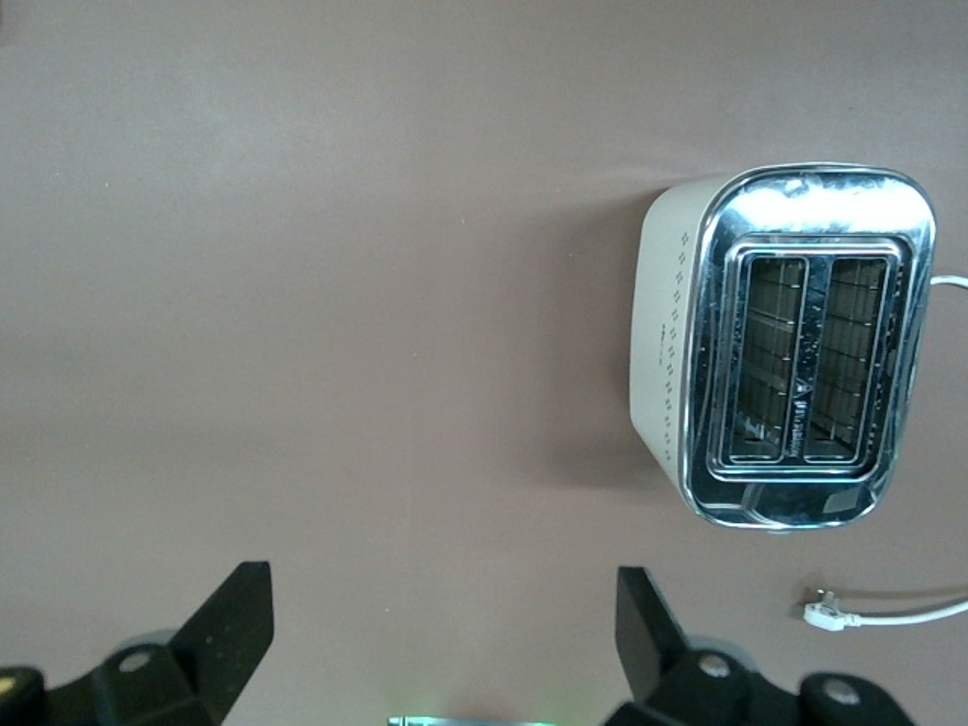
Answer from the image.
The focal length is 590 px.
The along-axis distance from the fingertips to the toaster near (784,276) works out to 9.4 inches.
Relative to the jaws, the side-to-side position of the toaster near (784,276) is 8.4 inches right.
